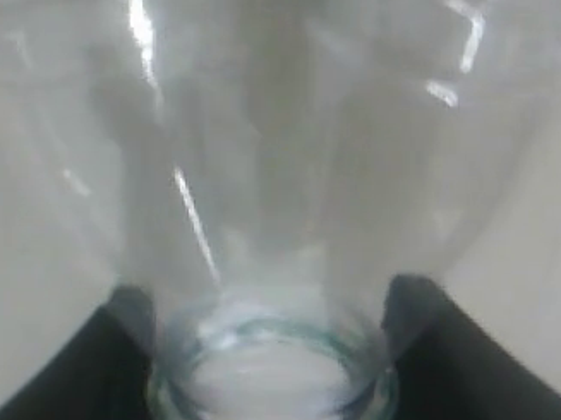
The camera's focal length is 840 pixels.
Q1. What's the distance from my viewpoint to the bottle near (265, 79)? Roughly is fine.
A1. 5 inches

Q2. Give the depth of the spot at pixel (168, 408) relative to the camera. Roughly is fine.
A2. 5 inches

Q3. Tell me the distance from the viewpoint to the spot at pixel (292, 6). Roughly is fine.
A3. 5 inches

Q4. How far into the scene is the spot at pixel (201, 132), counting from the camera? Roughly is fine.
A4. 5 inches

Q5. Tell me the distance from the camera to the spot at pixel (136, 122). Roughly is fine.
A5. 5 inches

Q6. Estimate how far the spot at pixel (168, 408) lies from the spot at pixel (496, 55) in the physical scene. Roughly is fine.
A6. 3 inches

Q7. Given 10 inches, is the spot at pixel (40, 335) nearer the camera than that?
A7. Yes

